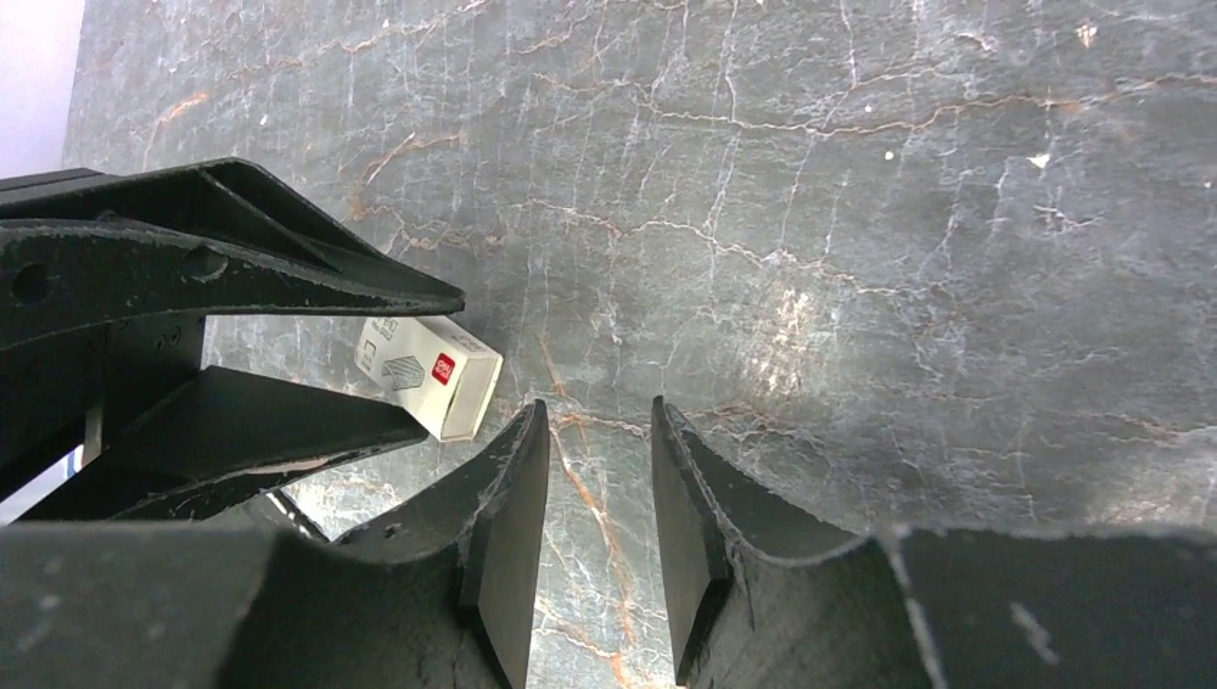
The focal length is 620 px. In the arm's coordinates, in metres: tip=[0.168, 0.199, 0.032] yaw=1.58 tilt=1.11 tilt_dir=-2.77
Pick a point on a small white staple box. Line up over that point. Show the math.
Small white staple box: pixel (428, 362)
Where the gripper would land: (652, 415)
Offset right in the image ≈ -0.074 m
Offset up in the image ≈ 0.017 m
Image right, in the arm's axes = (cos(yaw), sin(yaw)) = (cos(1.58), sin(1.58)) = (-0.009, 1.000)
Image up, in the arm's axes = (-sin(yaw), cos(yaw)) = (-1.000, -0.009)
Move = offset right · image right + offset up · image up = -0.074 · (-0.009, 1.000) + 0.017 · (-1.000, -0.009) = (-0.016, -0.074) m
New position = tip + move = (0.168, 0.199) + (-0.016, -0.074) = (0.152, 0.125) m
Distance to move = √((-0.016)² + (-0.074)²) = 0.076 m
Already lined up (within 0.02 m)? 0.076 ≥ 0.02, so no
